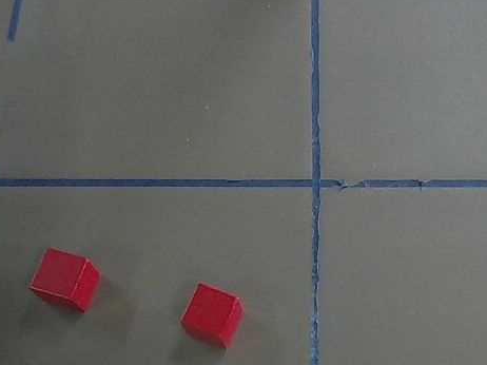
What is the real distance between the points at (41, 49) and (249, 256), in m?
0.407
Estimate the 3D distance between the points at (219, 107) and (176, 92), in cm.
6.0
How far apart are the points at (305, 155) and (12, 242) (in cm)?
36.2
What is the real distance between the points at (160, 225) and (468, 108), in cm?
41.2
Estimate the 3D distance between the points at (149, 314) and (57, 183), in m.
0.210
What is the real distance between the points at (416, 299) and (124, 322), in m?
0.334
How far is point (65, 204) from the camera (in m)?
0.888
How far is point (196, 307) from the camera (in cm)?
79.0
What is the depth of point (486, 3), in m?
0.990
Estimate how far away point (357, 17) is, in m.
0.984
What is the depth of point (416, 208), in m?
0.890
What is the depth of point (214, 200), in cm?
89.1
